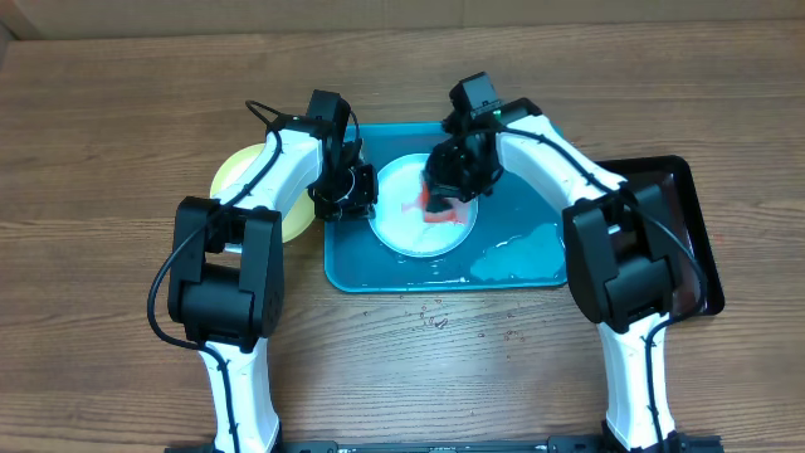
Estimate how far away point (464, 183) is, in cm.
85.1
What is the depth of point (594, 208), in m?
0.534
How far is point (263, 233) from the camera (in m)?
0.513
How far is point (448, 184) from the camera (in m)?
0.852
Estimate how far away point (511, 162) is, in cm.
68.3
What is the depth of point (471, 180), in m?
0.842
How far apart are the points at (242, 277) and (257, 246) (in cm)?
3.3
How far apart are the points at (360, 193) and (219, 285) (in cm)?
35.3
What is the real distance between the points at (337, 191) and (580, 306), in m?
0.377
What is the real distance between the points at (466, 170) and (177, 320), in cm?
45.1
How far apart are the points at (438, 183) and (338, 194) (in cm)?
14.6
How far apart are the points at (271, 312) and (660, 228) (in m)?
0.378
